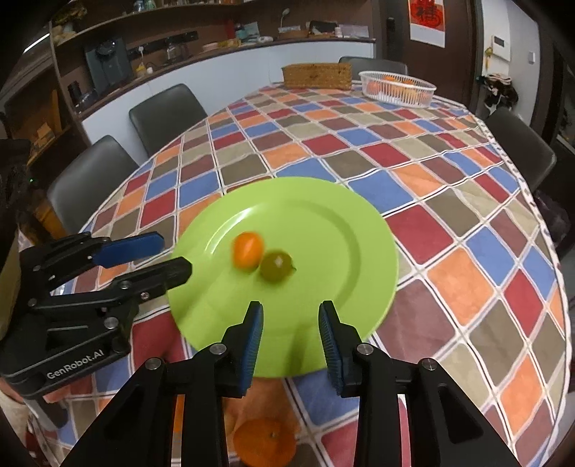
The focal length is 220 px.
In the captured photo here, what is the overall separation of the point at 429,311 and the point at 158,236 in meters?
0.232

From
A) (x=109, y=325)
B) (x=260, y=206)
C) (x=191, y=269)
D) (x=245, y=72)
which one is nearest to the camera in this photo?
(x=109, y=325)

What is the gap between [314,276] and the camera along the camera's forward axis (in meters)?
0.195

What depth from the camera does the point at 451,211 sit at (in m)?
0.230

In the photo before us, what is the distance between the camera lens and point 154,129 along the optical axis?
2.499ft

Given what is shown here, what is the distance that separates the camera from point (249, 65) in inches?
48.56

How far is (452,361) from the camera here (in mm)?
131

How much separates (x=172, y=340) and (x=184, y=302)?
4.1 centimetres

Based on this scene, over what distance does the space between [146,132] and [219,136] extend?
0.609 meters

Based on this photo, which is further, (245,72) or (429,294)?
(245,72)

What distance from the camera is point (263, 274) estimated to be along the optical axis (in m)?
0.188

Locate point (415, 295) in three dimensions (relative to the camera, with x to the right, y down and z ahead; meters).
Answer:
(0.113, 0.043, 0.175)

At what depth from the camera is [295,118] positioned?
0.455 meters

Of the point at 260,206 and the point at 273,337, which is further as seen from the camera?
the point at 260,206

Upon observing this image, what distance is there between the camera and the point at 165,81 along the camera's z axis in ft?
2.501

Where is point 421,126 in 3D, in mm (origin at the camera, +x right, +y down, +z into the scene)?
(307, -284, 397)

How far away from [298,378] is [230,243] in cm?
15.1
